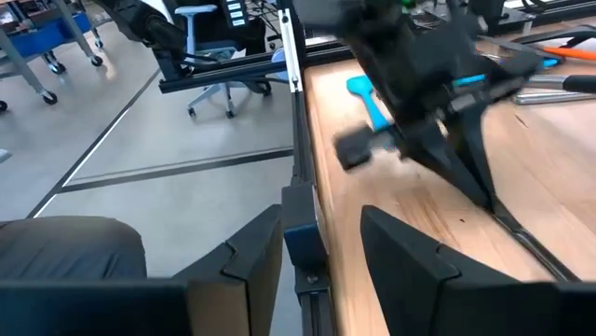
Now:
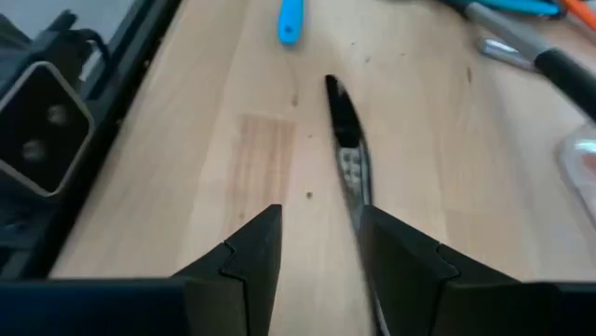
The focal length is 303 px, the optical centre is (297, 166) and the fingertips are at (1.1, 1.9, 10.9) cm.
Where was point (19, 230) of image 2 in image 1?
[314, 281]
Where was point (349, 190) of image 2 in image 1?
[486, 209]
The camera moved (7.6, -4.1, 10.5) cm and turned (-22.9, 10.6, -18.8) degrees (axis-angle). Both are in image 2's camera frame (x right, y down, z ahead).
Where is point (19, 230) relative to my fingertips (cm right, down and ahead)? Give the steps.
Match in image 1: (314, 281)
Lens distortion: small
Corrected for the turn = (314, 281) rotated by (22.9, -10.6, 18.8) degrees = (242, 148)
Disparity in x = 242 − 19 = 223 px
Pixels from centre = 242 − 297 = -55 px
Depth = (focal length × move right − pixels from centre × move ahead) ÷ disparity = (303 × 7.6 − (-55) × 10.5) ÷ 223 = (2302.8 − (-577.5)) ÷ 223 = 2880.3 ÷ 223 = 12.9 cm
Right of the camera ≈ -12.0 cm
Down from the camera ≈ 2.7 cm
From the fingertips = (right, down, depth) − fingertips = (-12.0, 2.7, 12.9) − (1.1, 1.9, 10.9) = (-13.1, 0.8, 2.0) cm
Between the fingers? no
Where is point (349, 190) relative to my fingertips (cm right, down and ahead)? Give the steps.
Match in image 1: (486, 209)
Lens distortion: small
Corrected for the turn = (486, 209) rotated by (22.9, -10.6, 18.8) degrees = (412, 135)
Disparity in x = 412 − 349 = 63 px
Pixels from centre = 412 − 297 = 115 px
Depth = (focal length × move right − pixels from centre × move ahead) ÷ disparity = (303 × 7.6 − 115 × 10.5) ÷ 63 = (2302.8 − 1207.5) ÷ 63 = 1095.3 ÷ 63 = 17.4 cm
Right of the camera = (x − centre x) × depth ÷ focal length = (349 − 297) × 17.4 ÷ 303 = 3.0 cm
Down from the camera = (y − centre y) × depth ÷ focal length = (190 − 166) × 17.4 ÷ 303 = 1.4 cm
From the fingertips = (right, down, depth) − fingertips = (3.0, 1.4, 17.4) − (1.1, 1.9, 10.9) = (1.9, -0.5, 6.5) cm
Between the fingers? no
